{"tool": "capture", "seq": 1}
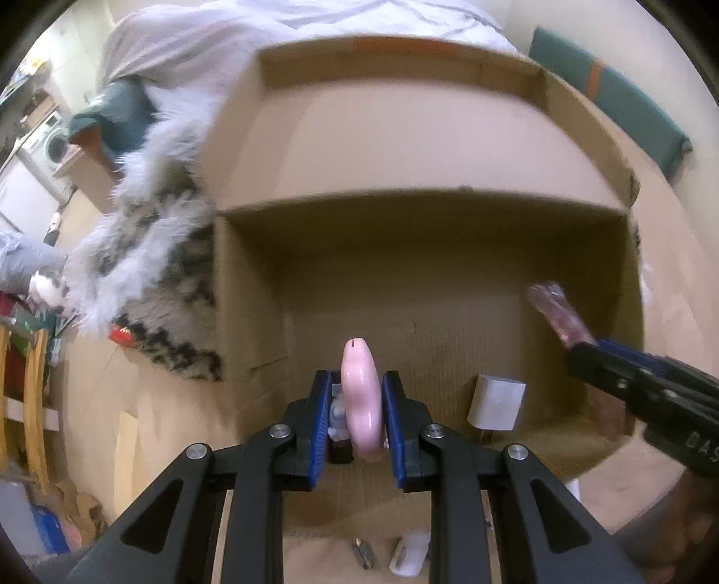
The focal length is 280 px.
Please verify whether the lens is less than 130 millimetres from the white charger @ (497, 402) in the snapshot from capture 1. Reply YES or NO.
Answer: NO
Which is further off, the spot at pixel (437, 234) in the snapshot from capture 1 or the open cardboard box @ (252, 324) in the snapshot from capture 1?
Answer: spot at pixel (437, 234) in the snapshot from capture 1
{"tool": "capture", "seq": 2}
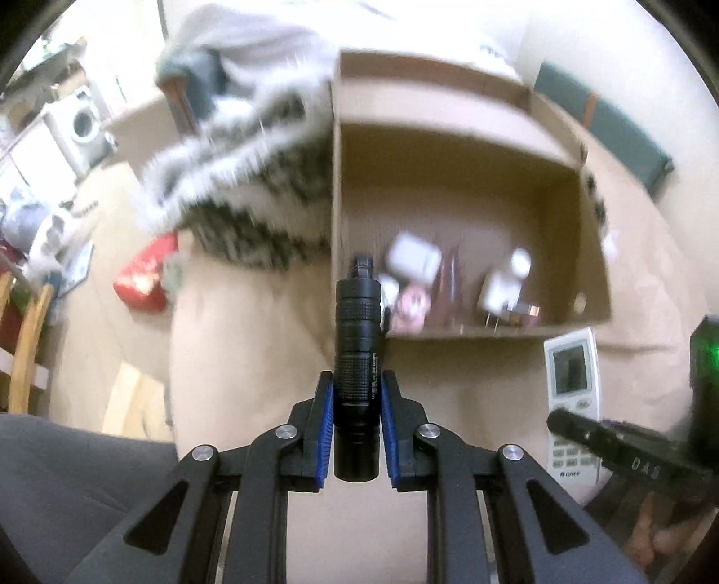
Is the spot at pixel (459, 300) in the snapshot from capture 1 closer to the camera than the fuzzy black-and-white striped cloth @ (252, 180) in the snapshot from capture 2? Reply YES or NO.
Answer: YES
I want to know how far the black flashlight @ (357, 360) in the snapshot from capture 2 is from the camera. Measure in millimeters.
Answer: 106
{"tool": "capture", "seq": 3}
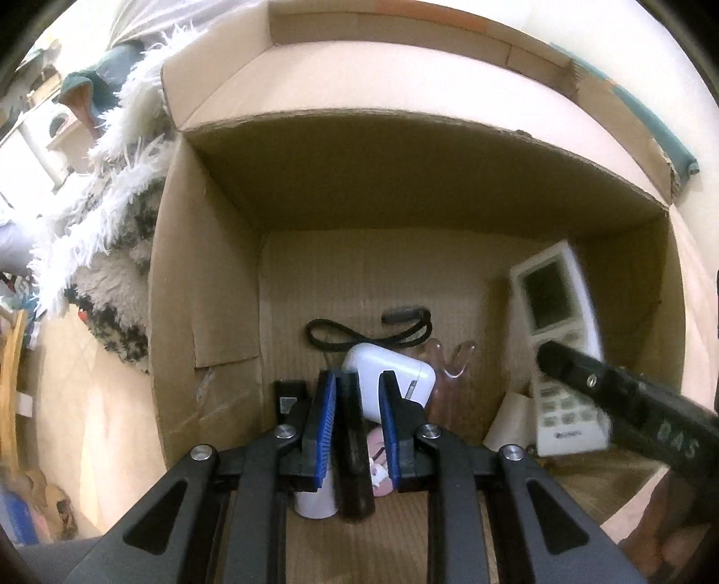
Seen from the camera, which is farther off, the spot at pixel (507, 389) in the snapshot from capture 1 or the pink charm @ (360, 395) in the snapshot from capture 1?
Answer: spot at pixel (507, 389) in the snapshot from capture 1
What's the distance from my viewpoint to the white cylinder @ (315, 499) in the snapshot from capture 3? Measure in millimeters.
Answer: 123
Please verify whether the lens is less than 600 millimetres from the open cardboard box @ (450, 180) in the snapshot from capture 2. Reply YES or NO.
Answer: YES
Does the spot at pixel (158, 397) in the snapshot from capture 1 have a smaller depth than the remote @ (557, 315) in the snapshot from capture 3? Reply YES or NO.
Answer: NO
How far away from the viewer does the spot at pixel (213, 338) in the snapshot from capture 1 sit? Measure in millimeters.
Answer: 197
